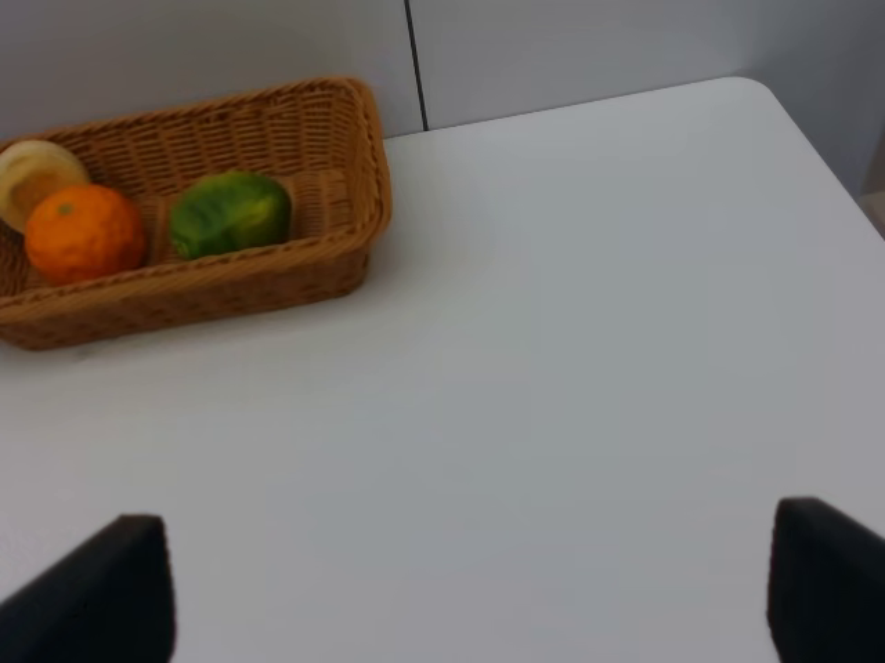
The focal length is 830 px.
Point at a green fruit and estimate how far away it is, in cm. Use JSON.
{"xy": [231, 213], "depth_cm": 52.8}
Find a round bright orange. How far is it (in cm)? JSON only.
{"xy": [85, 234], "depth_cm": 53.5}
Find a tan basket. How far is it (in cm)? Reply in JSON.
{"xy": [309, 134], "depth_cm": 63.8}
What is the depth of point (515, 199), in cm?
61.2
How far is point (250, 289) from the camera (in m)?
0.526
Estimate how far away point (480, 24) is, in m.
0.627
